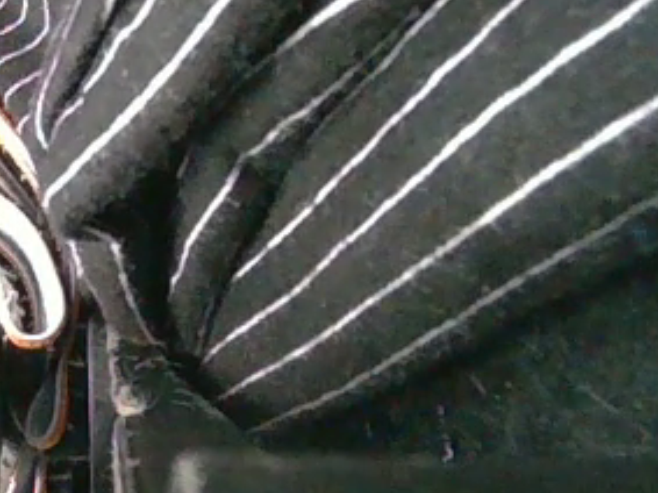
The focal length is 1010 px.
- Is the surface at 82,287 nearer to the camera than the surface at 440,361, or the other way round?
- The surface at 440,361
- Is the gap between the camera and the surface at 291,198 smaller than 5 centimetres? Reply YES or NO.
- NO
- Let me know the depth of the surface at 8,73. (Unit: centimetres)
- About 13.2 centimetres
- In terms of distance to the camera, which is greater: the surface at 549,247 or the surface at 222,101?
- The surface at 222,101
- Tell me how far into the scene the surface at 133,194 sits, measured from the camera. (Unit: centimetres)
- About 11.4 centimetres
